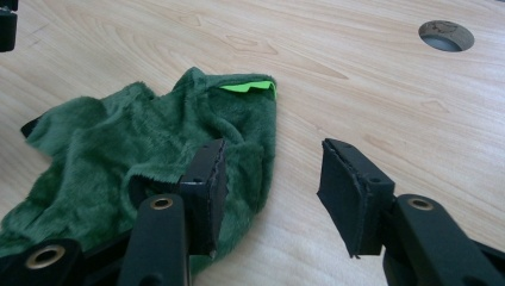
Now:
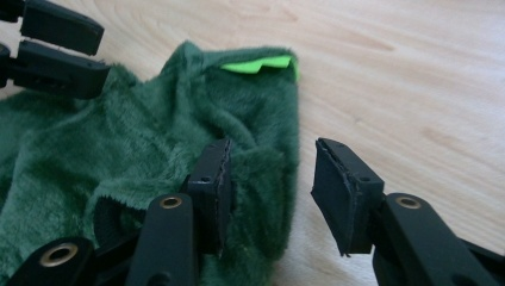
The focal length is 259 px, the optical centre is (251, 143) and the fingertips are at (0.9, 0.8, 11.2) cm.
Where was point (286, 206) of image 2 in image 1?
[264, 182]
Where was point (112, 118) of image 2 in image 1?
[137, 122]
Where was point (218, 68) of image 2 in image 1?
[218, 88]
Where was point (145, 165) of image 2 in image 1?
[163, 155]
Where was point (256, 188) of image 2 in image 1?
[244, 167]
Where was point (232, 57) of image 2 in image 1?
[228, 80]
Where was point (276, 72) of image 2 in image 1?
[260, 92]
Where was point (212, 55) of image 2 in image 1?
[213, 78]
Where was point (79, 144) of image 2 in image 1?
[113, 140]
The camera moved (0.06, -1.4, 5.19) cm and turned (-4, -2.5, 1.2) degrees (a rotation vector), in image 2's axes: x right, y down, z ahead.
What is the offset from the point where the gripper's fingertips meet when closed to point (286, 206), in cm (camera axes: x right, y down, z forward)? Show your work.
Match in image 1: (264, 182)
Lens distortion: small
With the camera's turn undone = (264, 182) rotated by (4, 2.5, -1.2) degrees = (276, 163)
Parallax in y = 163 − 206 = -43 px
Pixels from centre = 163 − 143 = 20 px
Depth = (focal length × move down − pixels from centre × move ahead) ÷ parallax = (259 × (-1.4) − 20 × 5.19) ÷ (-43) = (-362.6 − 103.8) ÷ (-43) = -466.4 ÷ (-43) = 10.8 cm
Right of the camera = (x − centre x) × depth ÷ focal length = (286 − 251) × 10.8 ÷ 259 = 1.5 cm
Down from the camera = (y − centre y) × depth ÷ focal length = (206 − 143) × 10.8 ÷ 259 = 2.6 cm
Offset = (right, down, depth) − fingertips = (1.5, 2.6, 10.8) − (0.9, 0.8, 11.2) = (0.6, 1.8, -0.4) cm
Between the fingers? maybe
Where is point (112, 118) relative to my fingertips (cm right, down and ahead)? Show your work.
Match in image 1: (137, 122)
Lens distortion: small
With the camera's turn undone = (137, 122) rotated by (4, 2.5, -1.2) degrees = (149, 106)
Parallax in x = 149 − 112 = 37 px
Pixels from centre = 149 − 251 = -102 px
Depth = (focal length × move right − pixels from centre × move ahead) ÷ parallax = (259 × 0.06 − (-102) × 5.19) ÷ 37 = (15.54 − (-529.38)) ÷ 37 = 544.92 ÷ 37 = 14.7 cm
Right of the camera = (x − centre x) × depth ÷ focal length = (112 − 251) × 14.7 ÷ 259 = -7.9 cm
Down from the camera = (y − centre y) × depth ÷ focal length = (118 − 143) × 14.7 ÷ 259 = -1.4 cm
Offset = (right, down, depth) − fingertips = (-7.9, -1.4, 14.7) − (0.9, 0.8, 11.2) = (-8.8, -2.2, 3.5) cm
Between the fingers? no
